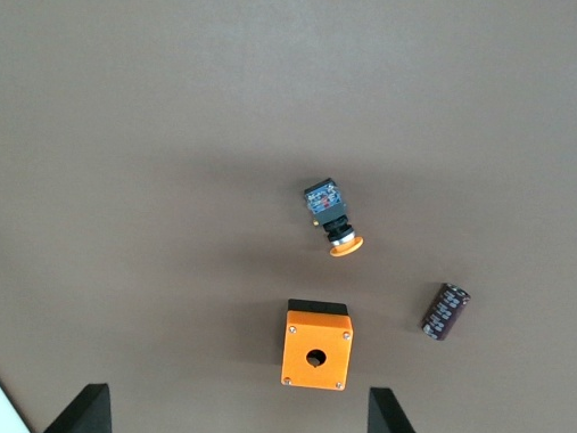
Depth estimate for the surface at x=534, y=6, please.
0.445 m
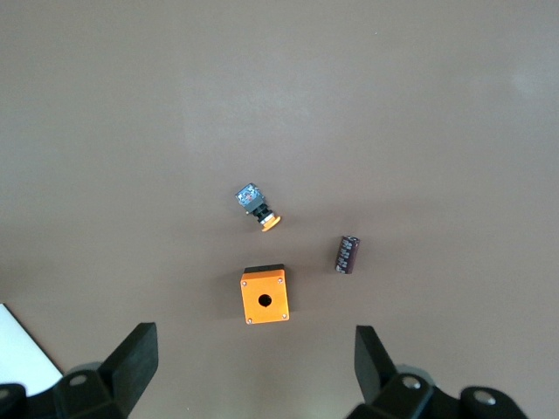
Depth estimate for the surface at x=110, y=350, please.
0.640 m
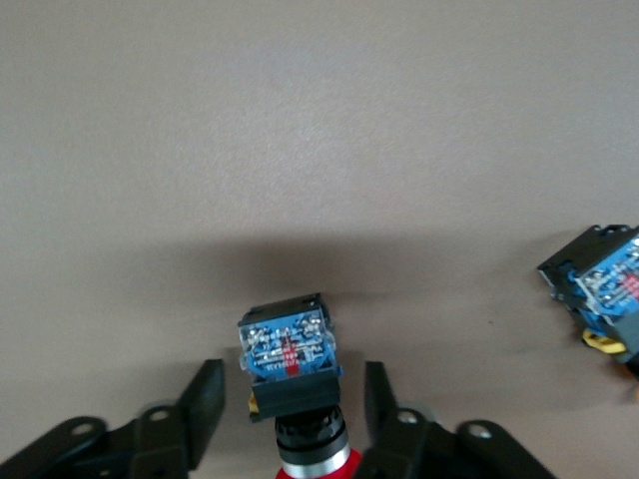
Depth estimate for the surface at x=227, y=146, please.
0.168 m
